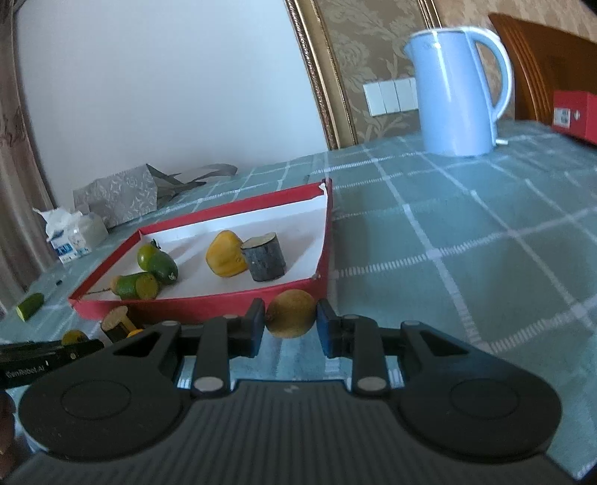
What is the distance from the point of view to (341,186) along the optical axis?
1.379 ft

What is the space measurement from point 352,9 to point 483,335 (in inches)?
30.71

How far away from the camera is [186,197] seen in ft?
2.164

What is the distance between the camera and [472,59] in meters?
0.326

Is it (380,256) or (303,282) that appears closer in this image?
(303,282)

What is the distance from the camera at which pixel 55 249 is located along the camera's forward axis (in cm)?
51.5

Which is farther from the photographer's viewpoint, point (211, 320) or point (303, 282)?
point (303, 282)

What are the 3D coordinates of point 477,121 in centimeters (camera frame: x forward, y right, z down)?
(37.0, 32.2, -19.9)

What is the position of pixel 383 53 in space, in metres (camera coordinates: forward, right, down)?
(0.593, 0.247, -0.486)

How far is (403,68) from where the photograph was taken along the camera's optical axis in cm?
60.5

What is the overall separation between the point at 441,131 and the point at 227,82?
62.6 cm

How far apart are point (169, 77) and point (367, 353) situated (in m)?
0.950

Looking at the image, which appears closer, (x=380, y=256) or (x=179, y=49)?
(x=380, y=256)

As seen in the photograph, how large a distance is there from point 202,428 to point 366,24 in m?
0.821

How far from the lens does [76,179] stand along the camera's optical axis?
36.44 inches

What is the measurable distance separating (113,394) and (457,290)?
0.203 meters

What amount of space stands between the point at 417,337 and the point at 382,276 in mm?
143

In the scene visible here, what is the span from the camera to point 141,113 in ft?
2.595

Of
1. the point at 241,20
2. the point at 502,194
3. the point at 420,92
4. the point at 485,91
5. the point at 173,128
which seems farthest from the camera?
the point at 173,128

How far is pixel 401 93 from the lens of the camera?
636mm

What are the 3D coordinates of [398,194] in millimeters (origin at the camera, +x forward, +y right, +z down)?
(341, 142, -55)

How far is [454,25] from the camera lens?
545 mm

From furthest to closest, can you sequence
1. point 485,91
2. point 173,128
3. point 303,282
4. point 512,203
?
1. point 173,128
2. point 485,91
3. point 512,203
4. point 303,282
